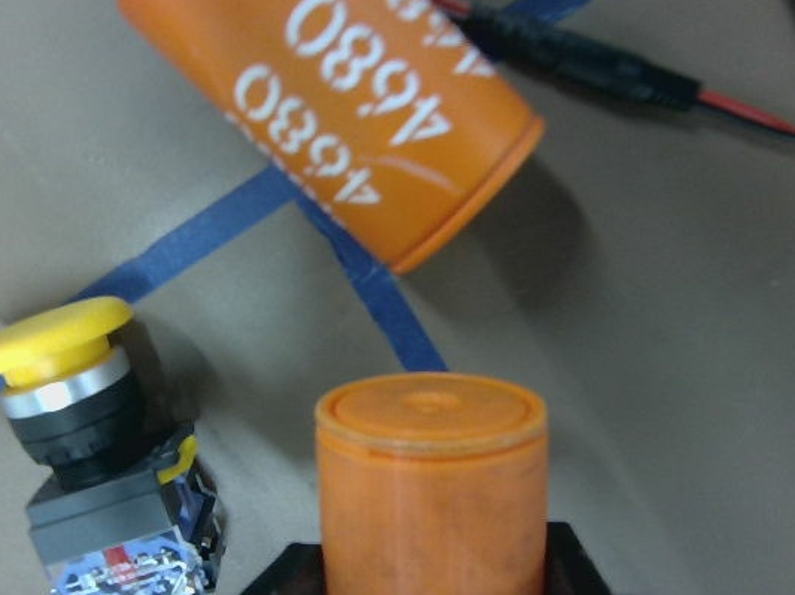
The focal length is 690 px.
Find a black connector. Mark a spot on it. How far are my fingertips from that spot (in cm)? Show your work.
Where the fingertips would meet: pixel (420, 562), depth ≈ 16.0 cm
Black connector: pixel (522, 39), depth ≈ 16.7 cm
Ahead = object depth - fingertip depth = 16.7 - 16.0 = 0.7 cm
Right of the fingertips ≈ 2.5 cm
Down from the fingertips ≈ -12.4 cm
Distance = √(ahead² + right² + down²) = √(0.7² + 2.5² + (-12.4)²) = 12.7 cm
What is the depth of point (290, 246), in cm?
17.7
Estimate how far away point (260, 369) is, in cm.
18.3
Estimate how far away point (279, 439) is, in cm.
18.7
